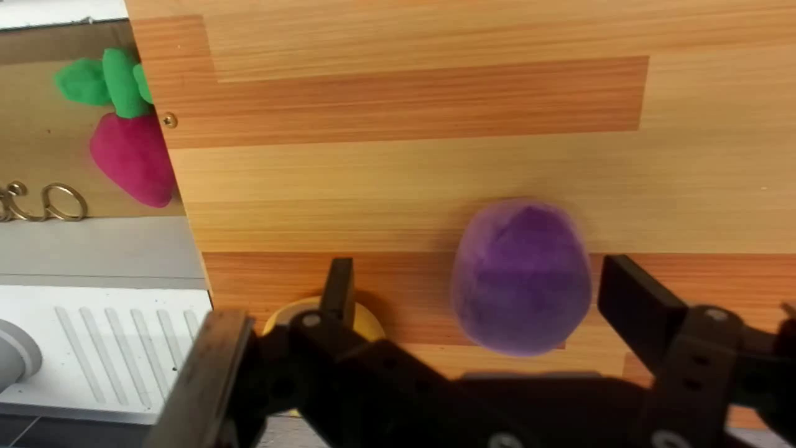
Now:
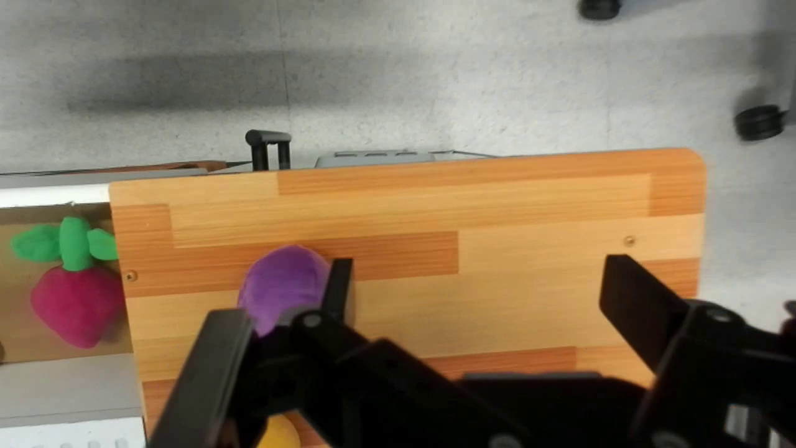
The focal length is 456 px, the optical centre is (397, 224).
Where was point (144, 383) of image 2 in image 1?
[205, 254]
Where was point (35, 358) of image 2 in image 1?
[117, 215]
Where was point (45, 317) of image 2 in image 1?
[107, 171]
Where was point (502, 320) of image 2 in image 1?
[695, 207]
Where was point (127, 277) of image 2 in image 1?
[164, 122]
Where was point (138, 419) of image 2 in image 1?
[203, 292]
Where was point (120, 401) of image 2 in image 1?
[189, 269]
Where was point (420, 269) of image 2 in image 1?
[572, 122]
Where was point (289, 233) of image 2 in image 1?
[371, 60]
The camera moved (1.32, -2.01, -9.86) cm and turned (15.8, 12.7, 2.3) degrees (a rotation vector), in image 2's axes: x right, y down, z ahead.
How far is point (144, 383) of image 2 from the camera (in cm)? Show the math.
Same point in image 1: (205, 254)
Lens distortion: small
With the camera's turn undone = (205, 254) rotated by (-15.8, -12.7, -2.3) degrees = (57, 412)
Disparity in x = 57 - 144 = -87 px
Pixels from centre = 57 - 397 = -340 px
Depth = (focal length * move right - pixels from centre * move ahead) / disparity = (456 * 1.32 - (-340) * (-9.86)) / (-87) = (601.92 - 3352.4) / (-87) = -2750.48 / (-87) = 31.6 cm
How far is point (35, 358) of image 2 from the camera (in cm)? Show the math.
Same point in image 1: (117, 215)
Lens distortion: small
With the camera's turn undone = (117, 215) rotated by (-15.8, -12.7, -2.3) degrees = (-62, 372)
Disparity in x = -62 - 35 = -97 px
Pixels from centre = -62 - 397 = -459 px
Depth = (focal length * move right - pixels from centre * move ahead) / disparity = (456 * 1.32 - (-459) * (-9.86)) / (-97) = (601.92 - 4525.74) / (-97) = -3923.82 / (-97) = 40.5 cm
